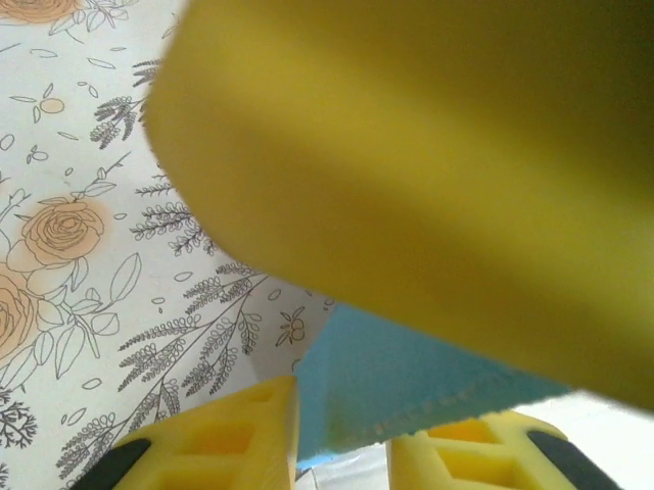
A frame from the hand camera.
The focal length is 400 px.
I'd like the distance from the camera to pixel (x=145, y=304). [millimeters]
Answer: 149
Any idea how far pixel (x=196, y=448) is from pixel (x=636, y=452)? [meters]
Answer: 0.201
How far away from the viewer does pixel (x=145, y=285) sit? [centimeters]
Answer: 15.2
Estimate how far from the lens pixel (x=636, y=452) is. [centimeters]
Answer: 17.6
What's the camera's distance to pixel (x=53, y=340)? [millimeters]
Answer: 135
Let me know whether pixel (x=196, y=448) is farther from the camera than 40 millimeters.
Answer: yes
